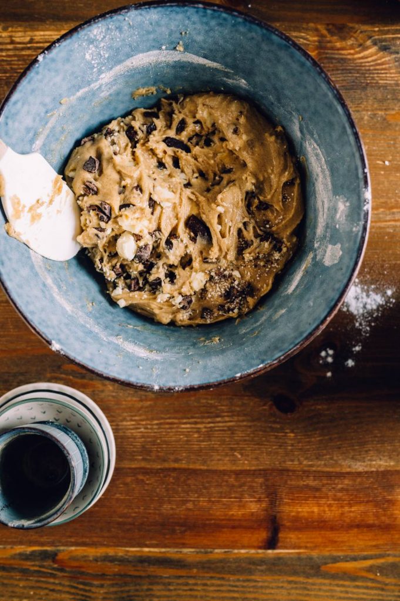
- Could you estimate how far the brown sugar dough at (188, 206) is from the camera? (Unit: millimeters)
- The distance between the lens and the brown sugar dough at (188, 206) is 542 mm.
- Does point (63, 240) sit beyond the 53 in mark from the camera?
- no
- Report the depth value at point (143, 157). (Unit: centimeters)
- Relative to the camera, point (143, 157) sits at a depth of 53.9 cm.
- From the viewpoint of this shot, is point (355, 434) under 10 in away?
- no
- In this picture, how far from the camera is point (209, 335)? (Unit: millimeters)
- From the viewpoint of this photo, point (209, 335) is 558 mm away.
